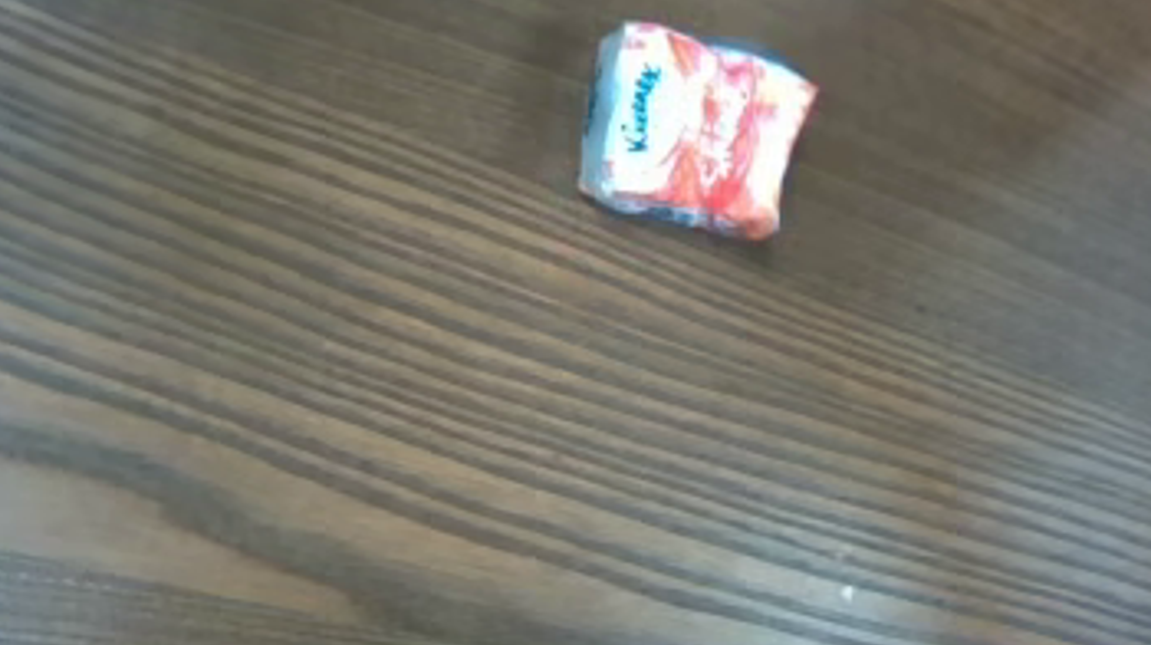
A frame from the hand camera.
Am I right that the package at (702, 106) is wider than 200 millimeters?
Nope.
